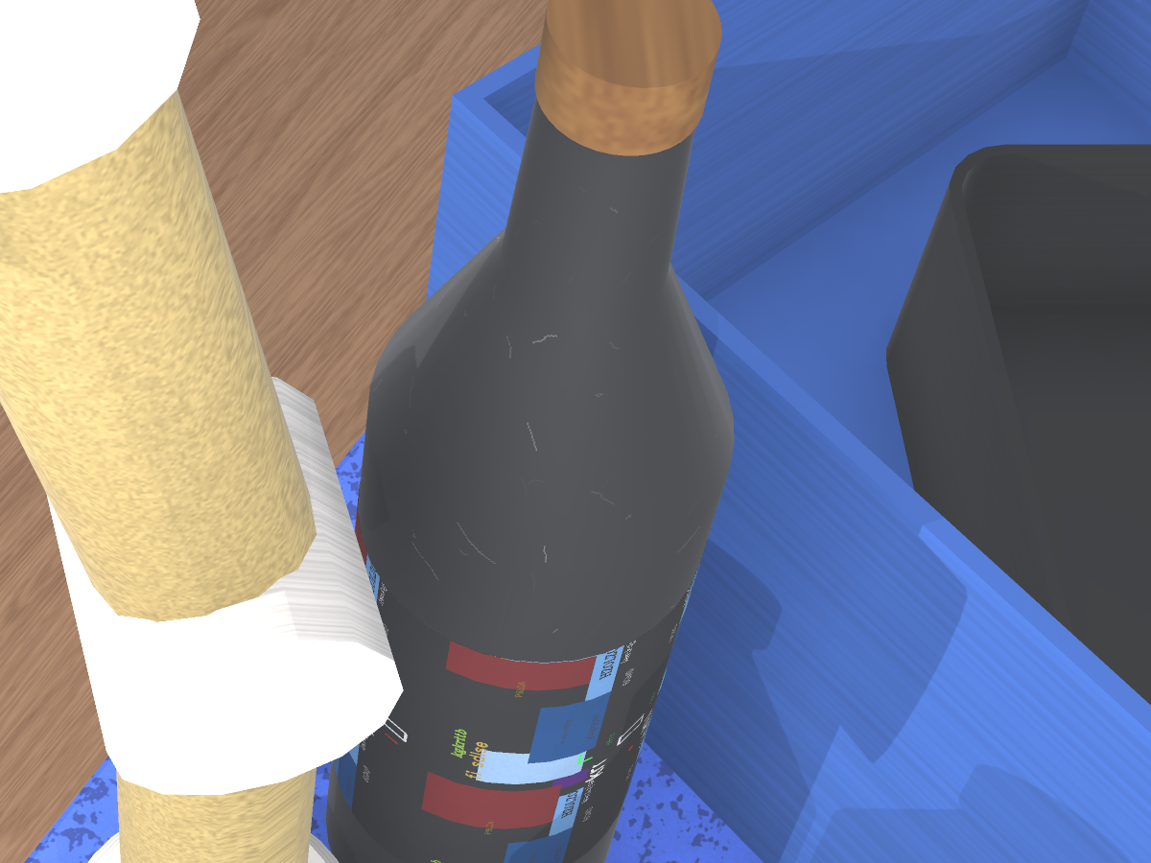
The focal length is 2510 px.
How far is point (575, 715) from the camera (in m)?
0.547
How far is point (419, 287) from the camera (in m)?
1.593
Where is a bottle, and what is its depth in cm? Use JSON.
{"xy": [544, 473], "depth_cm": 48.3}
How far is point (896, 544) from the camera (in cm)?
54.4
